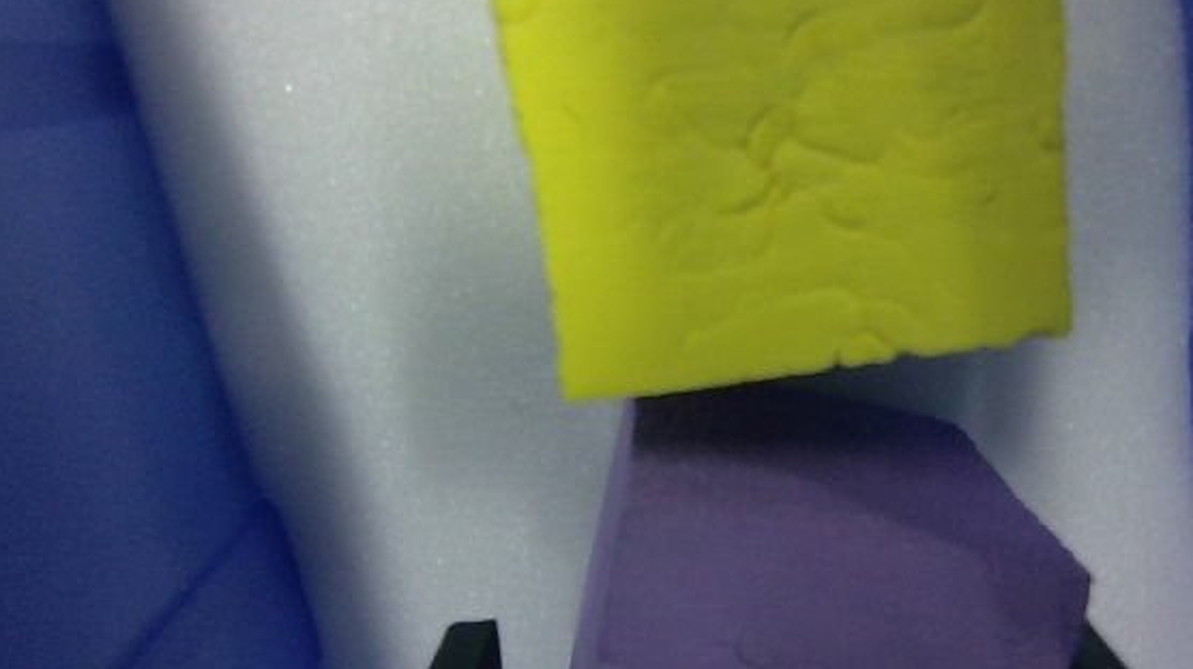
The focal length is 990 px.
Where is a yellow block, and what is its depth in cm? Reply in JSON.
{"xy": [786, 166], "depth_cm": 10.8}
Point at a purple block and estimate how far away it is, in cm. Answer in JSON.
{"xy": [818, 616], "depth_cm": 12.0}
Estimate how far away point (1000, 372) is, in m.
0.178
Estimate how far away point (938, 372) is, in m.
0.178
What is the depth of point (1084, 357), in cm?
17.7
